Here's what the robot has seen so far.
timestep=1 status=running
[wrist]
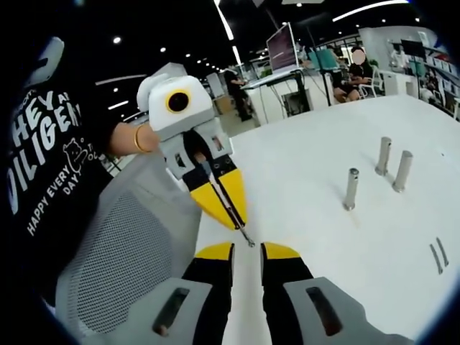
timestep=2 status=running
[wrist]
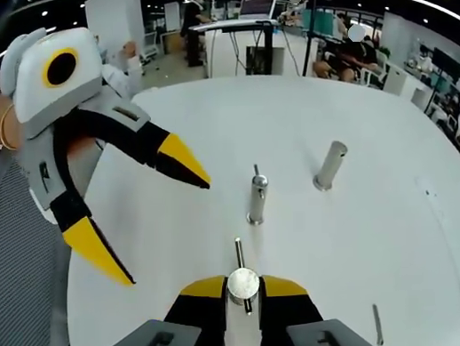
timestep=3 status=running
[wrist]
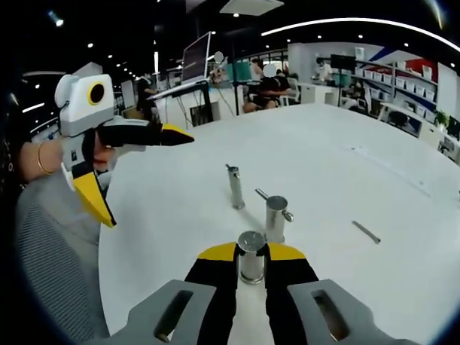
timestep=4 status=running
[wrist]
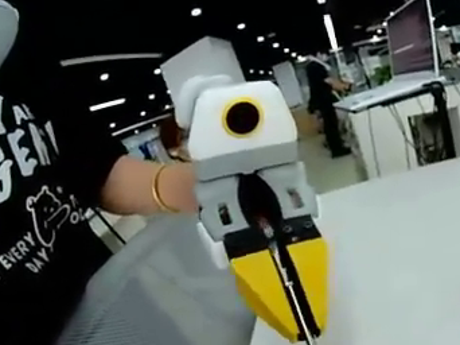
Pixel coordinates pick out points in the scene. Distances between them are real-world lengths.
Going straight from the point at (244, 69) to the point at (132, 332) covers 522.1 cm.
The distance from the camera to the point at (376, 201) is 46.3 cm.
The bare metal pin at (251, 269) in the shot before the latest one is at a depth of 11.7 cm.
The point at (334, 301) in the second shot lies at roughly 12.8 cm from the camera.
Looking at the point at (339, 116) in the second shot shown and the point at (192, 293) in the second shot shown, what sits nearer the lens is the point at (192, 293) in the second shot shown.
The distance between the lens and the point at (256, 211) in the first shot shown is 23.9 cm.
